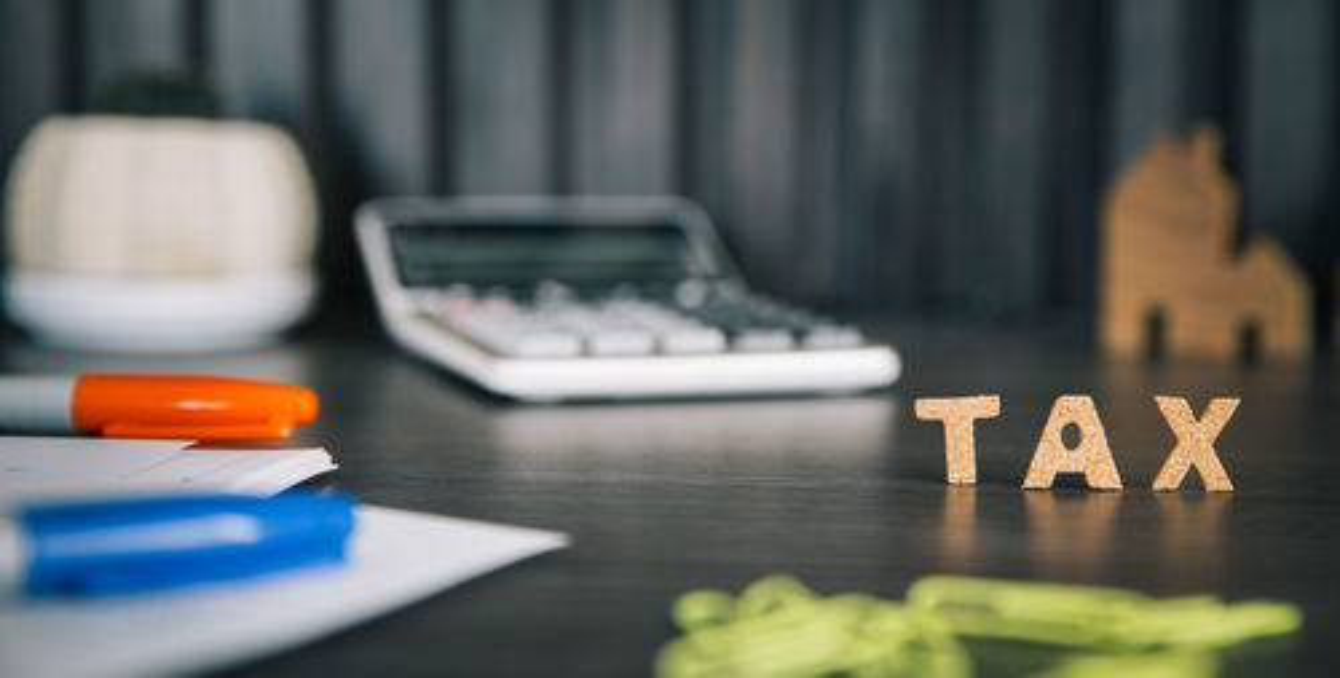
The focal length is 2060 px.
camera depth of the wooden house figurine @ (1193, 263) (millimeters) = 628
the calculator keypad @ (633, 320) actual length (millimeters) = 118
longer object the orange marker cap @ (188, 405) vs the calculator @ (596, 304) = calculator
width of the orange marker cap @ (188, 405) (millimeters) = 13
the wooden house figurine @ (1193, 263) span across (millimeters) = 70
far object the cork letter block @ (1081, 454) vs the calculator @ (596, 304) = calculator
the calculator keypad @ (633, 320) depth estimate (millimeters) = 559
